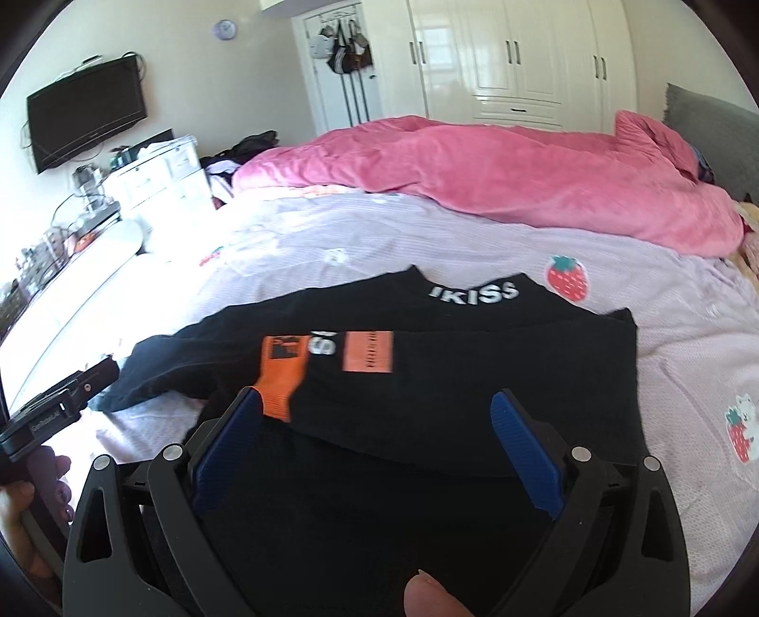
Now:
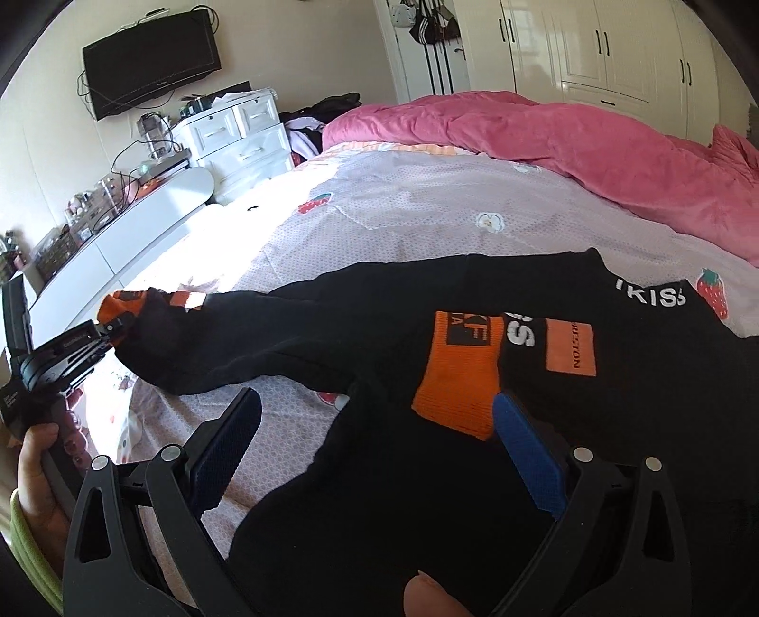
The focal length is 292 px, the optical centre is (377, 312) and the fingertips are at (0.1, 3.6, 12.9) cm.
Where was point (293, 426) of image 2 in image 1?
[182, 423]
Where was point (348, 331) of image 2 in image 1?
[212, 356]
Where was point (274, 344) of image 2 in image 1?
[168, 370]
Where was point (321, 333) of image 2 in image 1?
[196, 360]
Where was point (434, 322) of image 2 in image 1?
[262, 344]
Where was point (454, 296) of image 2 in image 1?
[289, 323]
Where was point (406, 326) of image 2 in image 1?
[250, 349]
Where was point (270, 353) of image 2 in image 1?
[165, 376]
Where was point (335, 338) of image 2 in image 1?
[203, 362]
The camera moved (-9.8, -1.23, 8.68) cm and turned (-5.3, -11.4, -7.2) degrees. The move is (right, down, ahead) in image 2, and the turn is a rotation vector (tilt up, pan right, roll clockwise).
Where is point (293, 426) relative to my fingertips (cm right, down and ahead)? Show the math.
In image 1: (182, 423)
Lens distortion: too large to triangulate
Depth: about 18.2 cm
Right of the camera: about -5.7 cm
Down from the camera: about 7.8 cm
From the fingertips = (right, down, depth) - fingertips = (-5.7, 7.8, 18.2) - (0.1, 3.6, 12.9) = (-5.8, 4.2, 5.3) cm
Between the fingers? no
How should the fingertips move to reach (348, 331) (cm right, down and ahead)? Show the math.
In image 1: (212, 356)
Lens distortion: too large to triangulate
Depth: about 21.3 cm
Right of the camera = (x - centre x) * depth / focal length = (348 - 377) * 21.3 / 292 = -2.1 cm
Down from the camera = (y - centre y) * depth / focal length = (331 - 312) * 21.3 / 292 = 1.4 cm
From the fingertips = (right, down, depth) - fingertips = (-2.1, 1.4, 21.3) - (0.1, 3.6, 12.9) = (-2.2, -2.2, 8.4) cm
Between the fingers? no
